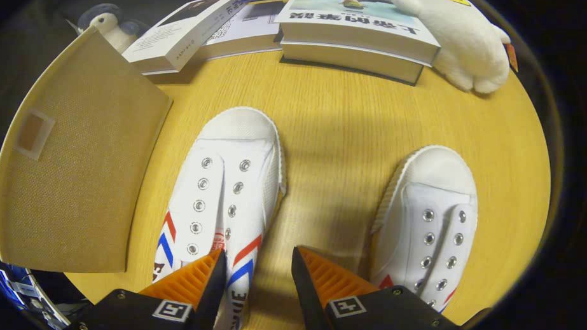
Question: Can you see whether the point at (395, 283) or the point at (215, 209) is farther from the camera?
(1) the point at (215, 209) (2) the point at (395, 283)
Answer: 1

Question: What depth would a depth sensor at the camera report for the point at (284, 16)?
(1) 17.0 centimeters (2) 8.3 centimeters
Answer: 1

Question: Is the gap between the camera and the point at (402, 233) smaller than 20 centimeters?
(1) Yes (2) No
Answer: 1

Question: The point at (283, 80) — depth?
(1) 58.0 centimeters (2) 22.9 centimeters (3) 14.3 centimeters (4) 36.4 centimeters
Answer: 2

